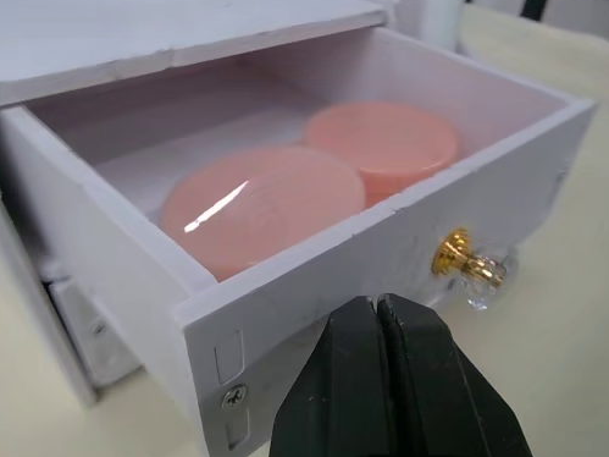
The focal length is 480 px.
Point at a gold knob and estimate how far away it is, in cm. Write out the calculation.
Pixel: (454, 255)
Edges: (438, 249), (501, 264)
Apparent span = sqrt((501 - 438)**2 + (264 - 249)**2) = 65 px
Actual span ~ 1.6 cm
Distance from the camera = focal length * actual span / apparent span = 480 * 1.6 / 65 = 11.8 cm
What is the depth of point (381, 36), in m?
0.19
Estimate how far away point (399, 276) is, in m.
0.11
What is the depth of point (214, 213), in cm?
12.3
